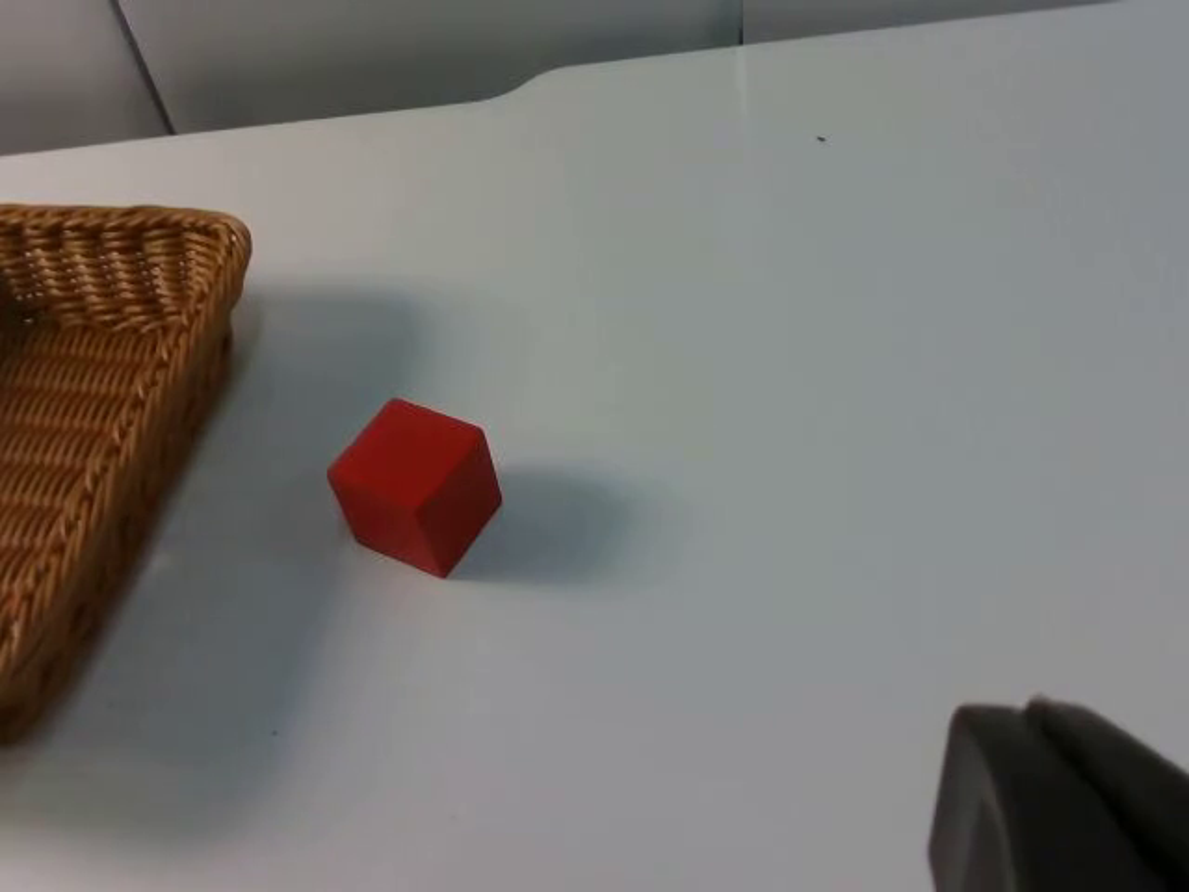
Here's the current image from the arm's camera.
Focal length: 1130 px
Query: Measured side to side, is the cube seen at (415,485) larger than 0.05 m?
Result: Yes.
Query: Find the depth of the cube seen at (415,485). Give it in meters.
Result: Around 0.468 m.
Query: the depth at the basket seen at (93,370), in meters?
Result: Around 0.593 m.
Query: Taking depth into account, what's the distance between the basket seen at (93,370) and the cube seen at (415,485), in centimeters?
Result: Around 23.2 cm.
